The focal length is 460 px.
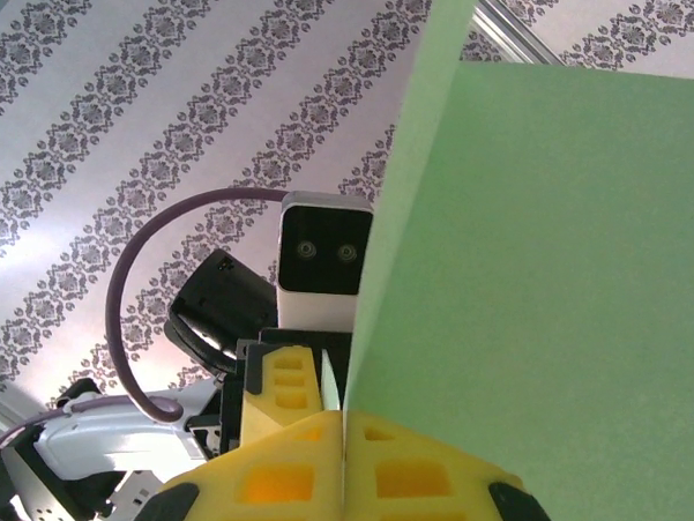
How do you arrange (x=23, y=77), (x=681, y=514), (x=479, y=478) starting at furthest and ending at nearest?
1. (x=23, y=77)
2. (x=681, y=514)
3. (x=479, y=478)

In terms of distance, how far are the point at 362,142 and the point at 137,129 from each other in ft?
1.204

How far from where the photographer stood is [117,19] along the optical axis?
28.34 inches

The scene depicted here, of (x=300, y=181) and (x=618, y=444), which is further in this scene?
(x=300, y=181)

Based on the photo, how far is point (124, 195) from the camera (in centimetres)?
73.4

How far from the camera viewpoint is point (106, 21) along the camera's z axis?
0.719 meters

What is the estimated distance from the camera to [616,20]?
23.96 inches

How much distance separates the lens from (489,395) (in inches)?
5.81

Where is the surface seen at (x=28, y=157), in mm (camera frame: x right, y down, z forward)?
(-518, -167, 722)

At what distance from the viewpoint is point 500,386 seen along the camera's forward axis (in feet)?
0.487

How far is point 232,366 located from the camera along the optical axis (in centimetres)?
28.3

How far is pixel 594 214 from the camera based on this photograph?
6.42 inches

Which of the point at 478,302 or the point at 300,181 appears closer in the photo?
the point at 478,302

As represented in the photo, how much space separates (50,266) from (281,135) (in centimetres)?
43.7

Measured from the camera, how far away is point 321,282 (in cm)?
21.0

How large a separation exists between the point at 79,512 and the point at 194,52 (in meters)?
0.656

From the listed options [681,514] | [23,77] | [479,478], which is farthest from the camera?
[23,77]

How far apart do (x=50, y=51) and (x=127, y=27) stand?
130mm

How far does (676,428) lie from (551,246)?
0.072 meters

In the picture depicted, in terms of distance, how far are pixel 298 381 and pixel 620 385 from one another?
0.110 meters

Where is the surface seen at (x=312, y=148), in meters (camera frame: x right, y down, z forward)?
(-0.058, -0.186, 0.754)

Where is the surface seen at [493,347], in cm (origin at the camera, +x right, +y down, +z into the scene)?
(4.8, 2.9, 15.0)

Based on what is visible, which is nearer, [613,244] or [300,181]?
[613,244]
